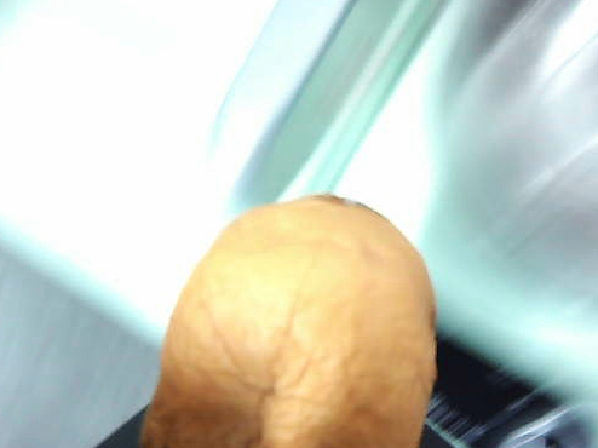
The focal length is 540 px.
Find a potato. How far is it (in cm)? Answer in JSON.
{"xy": [291, 397], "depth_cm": 7.8}
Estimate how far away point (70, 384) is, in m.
0.316
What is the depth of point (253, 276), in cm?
8.1
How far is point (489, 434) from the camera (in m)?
0.222
